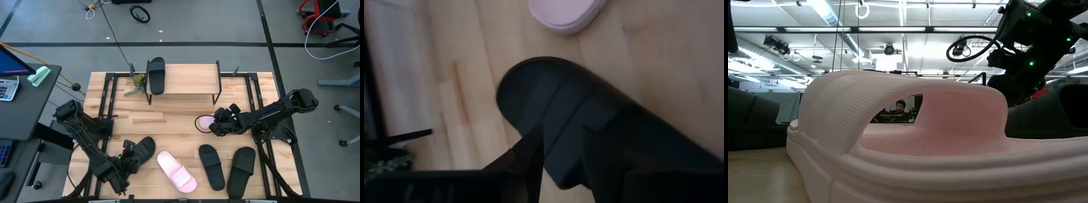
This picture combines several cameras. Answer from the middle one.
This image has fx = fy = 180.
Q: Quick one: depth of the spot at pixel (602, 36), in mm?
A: The depth of the spot at pixel (602, 36) is 202 mm.
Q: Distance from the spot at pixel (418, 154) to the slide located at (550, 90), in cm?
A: The vector from the slide located at (550, 90) to the spot at pixel (418, 154) has a length of 36.7 cm.
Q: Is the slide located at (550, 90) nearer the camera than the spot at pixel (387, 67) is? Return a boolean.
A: true
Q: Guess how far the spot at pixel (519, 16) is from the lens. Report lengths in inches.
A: In this image, the depth of the spot at pixel (519, 16) is roughly 9.8 in.
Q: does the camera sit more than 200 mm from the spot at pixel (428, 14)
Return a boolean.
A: true
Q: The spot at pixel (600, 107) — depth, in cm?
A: The camera sees the spot at pixel (600, 107) at a depth of 15.4 cm.
